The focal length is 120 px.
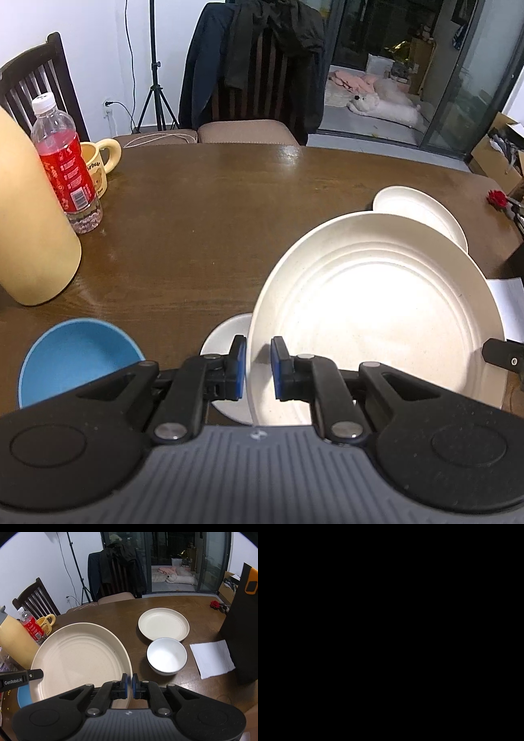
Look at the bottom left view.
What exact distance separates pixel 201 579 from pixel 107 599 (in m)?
1.923

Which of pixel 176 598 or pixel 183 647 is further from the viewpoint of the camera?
pixel 176 598

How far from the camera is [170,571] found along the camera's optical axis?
95.80 inches

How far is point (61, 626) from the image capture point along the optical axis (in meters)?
0.541

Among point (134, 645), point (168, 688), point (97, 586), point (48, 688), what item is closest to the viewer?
point (168, 688)

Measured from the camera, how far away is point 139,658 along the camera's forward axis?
380mm

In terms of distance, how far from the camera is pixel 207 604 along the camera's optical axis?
0.526 m

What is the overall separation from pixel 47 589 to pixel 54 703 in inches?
54.12

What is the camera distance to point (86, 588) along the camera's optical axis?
146.7cm

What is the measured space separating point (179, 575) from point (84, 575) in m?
2.067

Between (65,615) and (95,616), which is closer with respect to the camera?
(95,616)

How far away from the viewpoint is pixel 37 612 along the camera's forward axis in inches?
30.41

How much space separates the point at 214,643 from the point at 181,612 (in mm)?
209

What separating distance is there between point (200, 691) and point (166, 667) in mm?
130

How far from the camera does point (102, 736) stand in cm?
3.8

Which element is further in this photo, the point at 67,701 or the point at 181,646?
the point at 181,646

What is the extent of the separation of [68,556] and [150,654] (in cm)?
160.7

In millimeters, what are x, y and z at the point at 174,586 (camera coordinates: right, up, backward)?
(928, 1305, -2156)

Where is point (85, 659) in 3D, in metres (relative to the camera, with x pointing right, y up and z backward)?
(-0.071, -0.018, -0.180)

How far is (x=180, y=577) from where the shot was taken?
214.3cm

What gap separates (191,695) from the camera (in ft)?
0.232

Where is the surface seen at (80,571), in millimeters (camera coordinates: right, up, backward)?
(-657, 1026, -1255)

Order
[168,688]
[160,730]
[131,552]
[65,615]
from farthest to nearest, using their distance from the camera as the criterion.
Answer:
[131,552]
[65,615]
[168,688]
[160,730]
